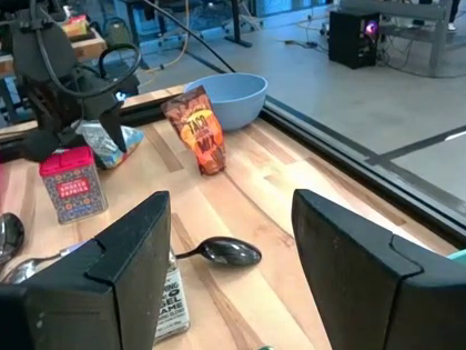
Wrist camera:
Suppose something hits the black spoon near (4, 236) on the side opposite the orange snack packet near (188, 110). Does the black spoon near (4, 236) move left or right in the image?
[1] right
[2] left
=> 1
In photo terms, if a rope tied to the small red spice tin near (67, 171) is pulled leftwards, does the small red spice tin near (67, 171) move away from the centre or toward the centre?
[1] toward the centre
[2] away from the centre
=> 2
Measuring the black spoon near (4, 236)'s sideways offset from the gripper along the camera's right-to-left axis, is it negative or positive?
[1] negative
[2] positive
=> 2
